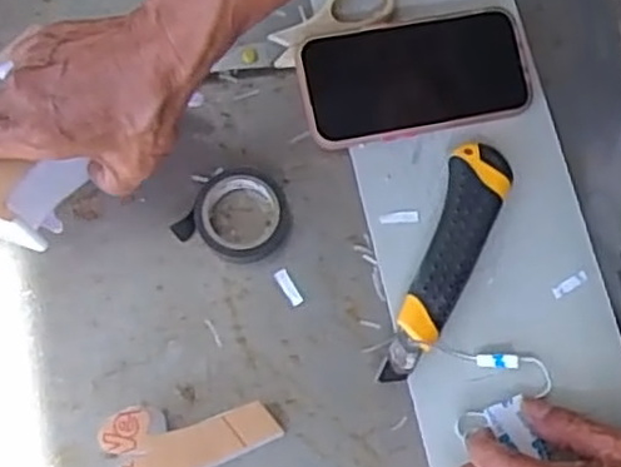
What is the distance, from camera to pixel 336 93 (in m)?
0.542

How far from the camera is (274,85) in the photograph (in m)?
0.569

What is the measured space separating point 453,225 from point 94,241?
23.1 cm

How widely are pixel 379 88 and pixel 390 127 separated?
0.027 metres

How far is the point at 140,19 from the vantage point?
44.2 centimetres

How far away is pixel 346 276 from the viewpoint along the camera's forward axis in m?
0.536

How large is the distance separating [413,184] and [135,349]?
207mm

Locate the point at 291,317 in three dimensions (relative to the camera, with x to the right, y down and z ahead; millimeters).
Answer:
(-12, 53, 531)

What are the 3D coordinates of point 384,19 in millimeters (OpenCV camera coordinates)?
(51, -144, 562)

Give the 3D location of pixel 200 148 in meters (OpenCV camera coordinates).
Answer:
(-0.072, -0.056, 0.559)

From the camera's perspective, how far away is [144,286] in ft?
1.769

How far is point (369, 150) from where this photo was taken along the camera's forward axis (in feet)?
1.799

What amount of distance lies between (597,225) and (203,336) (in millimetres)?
277

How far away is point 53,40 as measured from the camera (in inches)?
18.17

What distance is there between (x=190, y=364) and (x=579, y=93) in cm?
32.8

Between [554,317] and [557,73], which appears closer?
[554,317]

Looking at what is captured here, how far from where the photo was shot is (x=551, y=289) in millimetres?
527

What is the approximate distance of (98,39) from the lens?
448 mm

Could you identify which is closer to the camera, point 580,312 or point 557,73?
point 580,312

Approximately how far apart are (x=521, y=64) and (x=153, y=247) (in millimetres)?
273
